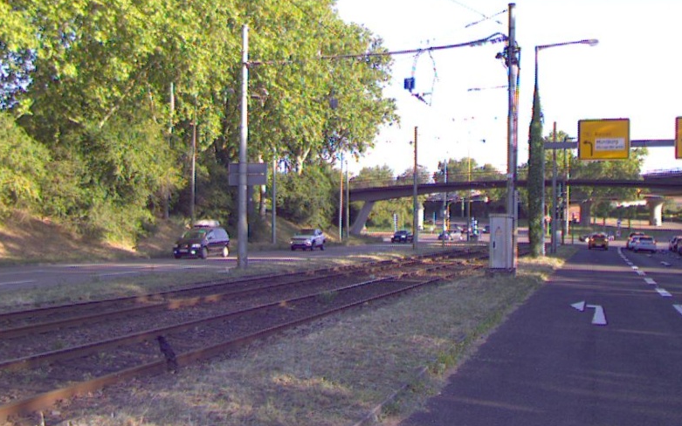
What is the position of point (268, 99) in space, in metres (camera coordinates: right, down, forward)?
(-6.00, -9.02, 70.87)

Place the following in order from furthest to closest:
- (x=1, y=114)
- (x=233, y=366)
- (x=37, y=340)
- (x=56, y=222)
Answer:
1. (x=56, y=222)
2. (x=1, y=114)
3. (x=37, y=340)
4. (x=233, y=366)

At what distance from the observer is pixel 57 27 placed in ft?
159

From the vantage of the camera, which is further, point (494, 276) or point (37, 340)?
point (494, 276)

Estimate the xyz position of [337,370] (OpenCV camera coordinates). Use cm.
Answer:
(-4, 141, 801)

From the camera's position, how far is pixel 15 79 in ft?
164

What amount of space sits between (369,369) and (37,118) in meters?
48.7

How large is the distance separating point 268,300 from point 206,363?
831cm

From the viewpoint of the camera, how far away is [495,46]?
26.8 meters

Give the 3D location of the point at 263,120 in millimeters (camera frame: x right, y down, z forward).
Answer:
(-6540, -7361, 71480)

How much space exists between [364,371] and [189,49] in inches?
1637

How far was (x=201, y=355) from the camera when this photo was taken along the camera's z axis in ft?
34.2

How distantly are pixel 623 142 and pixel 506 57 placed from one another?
18610mm

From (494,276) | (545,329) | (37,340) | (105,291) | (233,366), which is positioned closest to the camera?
(233,366)

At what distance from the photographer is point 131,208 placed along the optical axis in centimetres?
5215

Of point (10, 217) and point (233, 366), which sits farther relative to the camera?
point (10, 217)

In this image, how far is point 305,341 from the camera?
10.3 metres

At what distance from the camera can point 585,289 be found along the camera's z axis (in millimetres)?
20987

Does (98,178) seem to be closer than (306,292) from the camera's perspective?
No

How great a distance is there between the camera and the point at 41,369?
9363 mm

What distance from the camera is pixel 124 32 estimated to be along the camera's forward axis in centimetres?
4079

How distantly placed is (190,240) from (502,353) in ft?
126

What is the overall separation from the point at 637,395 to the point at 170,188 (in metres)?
55.7
